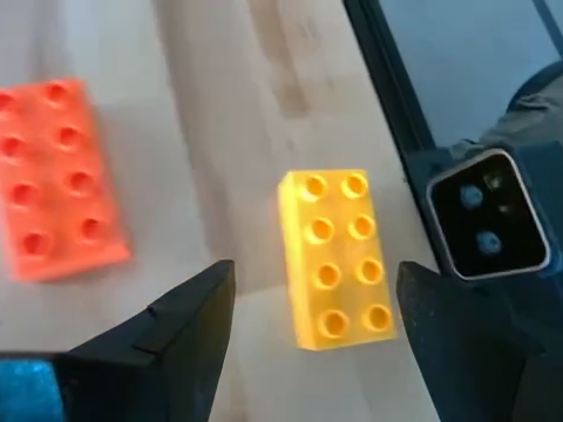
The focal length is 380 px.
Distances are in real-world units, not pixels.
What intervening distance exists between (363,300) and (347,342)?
0.60 inches

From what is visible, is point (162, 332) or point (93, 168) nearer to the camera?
point (162, 332)

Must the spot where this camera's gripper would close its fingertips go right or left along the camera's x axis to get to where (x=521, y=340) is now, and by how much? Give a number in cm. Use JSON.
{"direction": "right", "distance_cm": 2.9}

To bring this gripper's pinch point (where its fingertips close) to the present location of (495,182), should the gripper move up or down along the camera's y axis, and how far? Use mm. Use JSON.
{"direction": "up", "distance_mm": 30}

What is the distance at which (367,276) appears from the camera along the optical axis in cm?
13.4

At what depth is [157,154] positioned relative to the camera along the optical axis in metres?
0.151

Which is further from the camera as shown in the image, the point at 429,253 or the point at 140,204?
the point at 429,253

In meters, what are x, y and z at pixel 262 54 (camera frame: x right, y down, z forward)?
(-0.009, -0.072, 0.175)

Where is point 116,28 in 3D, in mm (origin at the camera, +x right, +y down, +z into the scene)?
(-70, -78, 163)

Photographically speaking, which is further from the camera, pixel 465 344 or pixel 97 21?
pixel 97 21

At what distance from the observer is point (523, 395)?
59 mm

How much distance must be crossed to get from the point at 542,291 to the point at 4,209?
18.0cm

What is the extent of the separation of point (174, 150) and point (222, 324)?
3.37 inches

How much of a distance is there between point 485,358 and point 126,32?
0.175 metres

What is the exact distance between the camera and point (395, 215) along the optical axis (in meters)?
0.166

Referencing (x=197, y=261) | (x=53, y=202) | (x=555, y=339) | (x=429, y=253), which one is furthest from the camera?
(x=429, y=253)

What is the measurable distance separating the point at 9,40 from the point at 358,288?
166 mm

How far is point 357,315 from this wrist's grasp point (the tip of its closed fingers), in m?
0.029

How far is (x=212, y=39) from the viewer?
172 millimetres

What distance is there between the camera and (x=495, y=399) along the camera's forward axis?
0.066 metres

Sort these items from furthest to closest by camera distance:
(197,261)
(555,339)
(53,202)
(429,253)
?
1. (429,253)
2. (197,261)
3. (53,202)
4. (555,339)

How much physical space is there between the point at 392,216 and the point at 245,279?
70mm

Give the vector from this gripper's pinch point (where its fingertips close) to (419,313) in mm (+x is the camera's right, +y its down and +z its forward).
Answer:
(22, 5, -17)

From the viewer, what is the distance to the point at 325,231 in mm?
135

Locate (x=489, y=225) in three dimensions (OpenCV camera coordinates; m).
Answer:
(0.075, 0.005, 0.134)

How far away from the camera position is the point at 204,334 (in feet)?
0.253

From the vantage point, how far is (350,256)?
13.4 centimetres
